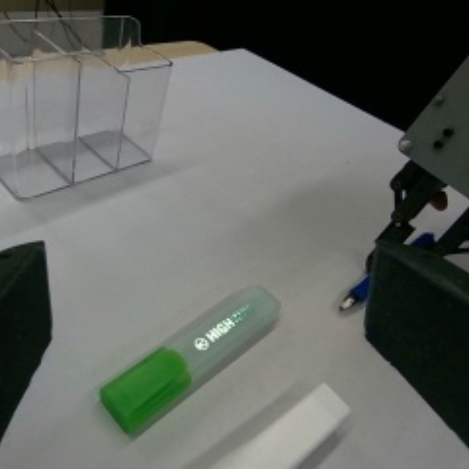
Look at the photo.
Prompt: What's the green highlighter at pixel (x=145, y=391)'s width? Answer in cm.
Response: around 2.8 centimetres

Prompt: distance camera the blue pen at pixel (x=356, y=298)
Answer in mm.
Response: around 293 millimetres

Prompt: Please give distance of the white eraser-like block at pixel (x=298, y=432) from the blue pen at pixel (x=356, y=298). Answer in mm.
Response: around 131 millimetres

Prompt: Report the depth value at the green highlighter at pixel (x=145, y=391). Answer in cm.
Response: around 20.1 centimetres

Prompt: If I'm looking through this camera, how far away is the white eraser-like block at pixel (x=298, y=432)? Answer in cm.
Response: around 19.2 centimetres

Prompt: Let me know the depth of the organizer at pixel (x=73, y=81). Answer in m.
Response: around 0.266 metres

